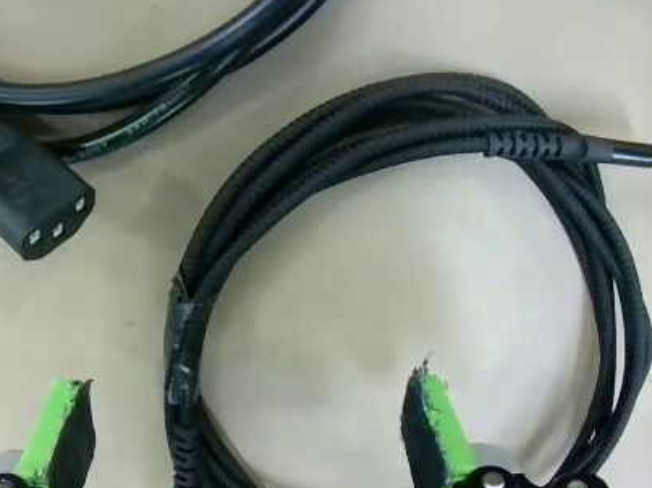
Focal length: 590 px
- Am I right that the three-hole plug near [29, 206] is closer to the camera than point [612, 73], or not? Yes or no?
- Yes.
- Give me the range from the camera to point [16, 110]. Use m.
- 0.127 metres.
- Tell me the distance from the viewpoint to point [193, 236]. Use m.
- 0.146 metres.
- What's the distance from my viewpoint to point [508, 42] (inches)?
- 5.9 inches.
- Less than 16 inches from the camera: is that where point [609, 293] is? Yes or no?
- Yes.
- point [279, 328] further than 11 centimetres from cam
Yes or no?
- Yes.
